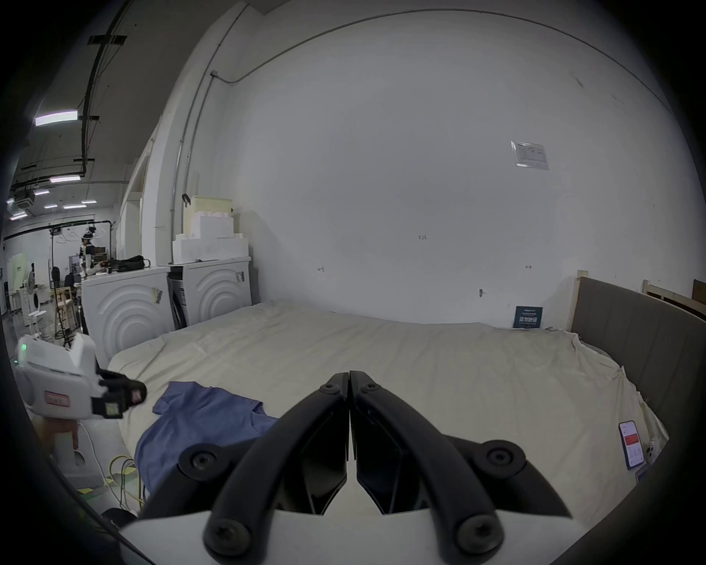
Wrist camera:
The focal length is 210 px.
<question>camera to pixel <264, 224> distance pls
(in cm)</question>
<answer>Roughly 151.7 centimeters.</answer>
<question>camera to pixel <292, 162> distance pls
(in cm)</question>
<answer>Roughly 132.9 centimeters.</answer>
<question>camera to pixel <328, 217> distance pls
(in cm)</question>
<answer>Roughly 128.0 centimeters.</answer>
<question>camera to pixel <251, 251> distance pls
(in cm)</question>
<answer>Roughly 161.4 centimeters.</answer>
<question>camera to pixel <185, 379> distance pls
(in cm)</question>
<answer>Roughly 48.7 centimeters.</answer>
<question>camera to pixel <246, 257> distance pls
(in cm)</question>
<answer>Roughly 145.6 centimeters.</answer>
